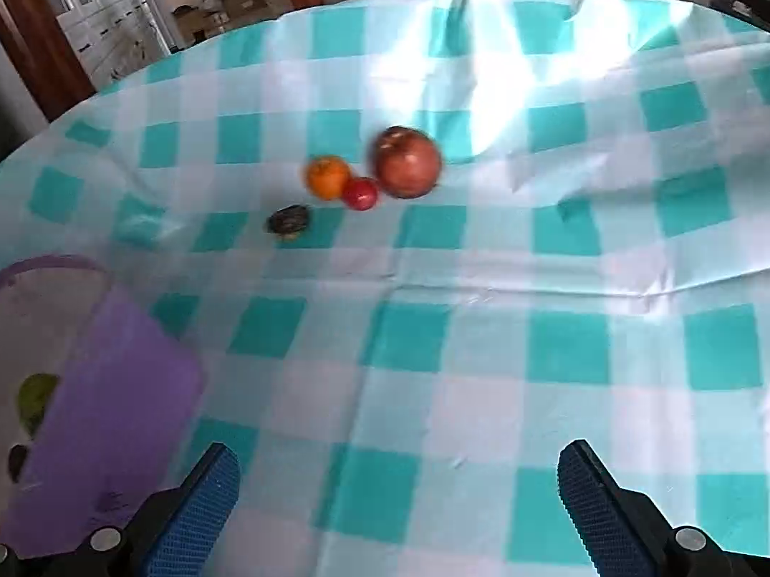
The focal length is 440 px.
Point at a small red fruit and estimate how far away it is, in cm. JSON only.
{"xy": [359, 194], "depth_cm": 38.4}
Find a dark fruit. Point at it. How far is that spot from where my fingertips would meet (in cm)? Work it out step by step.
Where the fingertips would meet: pixel (402, 453), depth ≈ 12.9 cm
Dark fruit: pixel (288, 220), depth ≈ 38.1 cm
Forward = object depth - fingertip depth = 38.1 - 12.9 = 25.2 cm
Right of the fingertips ≈ -10.1 cm
Down from the fingertips ≈ -13.6 cm
Straight-line distance = √(forward² + right² + down²) = √(25.2² + (-10.1)² + (-13.6)²) = 30.4 cm
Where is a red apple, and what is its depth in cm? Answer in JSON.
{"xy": [408, 161], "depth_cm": 36.2}
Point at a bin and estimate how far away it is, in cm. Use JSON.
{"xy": [110, 386], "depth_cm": 22.8}
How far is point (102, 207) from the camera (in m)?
0.402
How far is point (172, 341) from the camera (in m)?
0.285
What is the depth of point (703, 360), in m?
0.247
